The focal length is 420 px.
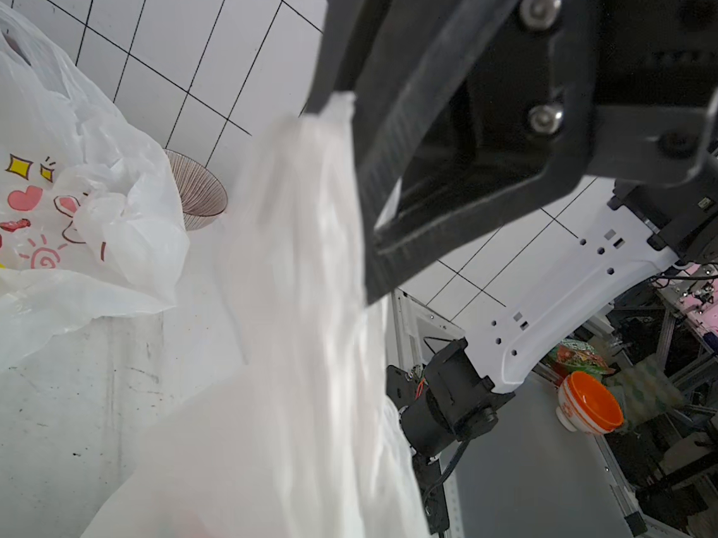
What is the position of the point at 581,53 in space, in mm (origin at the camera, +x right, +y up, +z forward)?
(45, 41, 88)

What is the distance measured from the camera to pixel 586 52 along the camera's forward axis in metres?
0.089

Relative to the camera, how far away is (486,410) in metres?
0.440

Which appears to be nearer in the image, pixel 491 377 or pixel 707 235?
pixel 707 235

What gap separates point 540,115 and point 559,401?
875mm

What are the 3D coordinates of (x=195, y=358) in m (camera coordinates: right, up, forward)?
(-0.160, -0.083, 0.415)

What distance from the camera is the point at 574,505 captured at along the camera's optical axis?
64.0 centimetres

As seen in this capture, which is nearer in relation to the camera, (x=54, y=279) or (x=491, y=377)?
(x=54, y=279)

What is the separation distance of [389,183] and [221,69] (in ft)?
1.917

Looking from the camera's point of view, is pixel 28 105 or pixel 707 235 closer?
pixel 707 235

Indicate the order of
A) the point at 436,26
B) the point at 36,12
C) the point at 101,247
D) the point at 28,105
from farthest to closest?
1. the point at 36,12
2. the point at 28,105
3. the point at 101,247
4. the point at 436,26

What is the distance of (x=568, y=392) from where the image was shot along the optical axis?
0.745 m

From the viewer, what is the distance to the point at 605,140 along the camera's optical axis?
0.347 feet

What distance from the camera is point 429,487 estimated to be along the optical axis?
46.8 cm

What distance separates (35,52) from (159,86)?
7.53 inches

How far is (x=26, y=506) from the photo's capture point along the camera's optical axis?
26.6 centimetres

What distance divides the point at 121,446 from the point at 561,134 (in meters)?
0.357

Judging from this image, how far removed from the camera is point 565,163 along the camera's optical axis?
4.08 inches

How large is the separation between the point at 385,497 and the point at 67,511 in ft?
1.008

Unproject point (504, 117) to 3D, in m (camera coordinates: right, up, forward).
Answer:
(0.033, 0.032, 0.098)

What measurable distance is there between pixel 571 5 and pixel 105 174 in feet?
1.392

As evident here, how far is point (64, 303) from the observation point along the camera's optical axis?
0.327 metres

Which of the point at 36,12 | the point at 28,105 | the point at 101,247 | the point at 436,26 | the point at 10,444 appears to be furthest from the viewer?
the point at 36,12
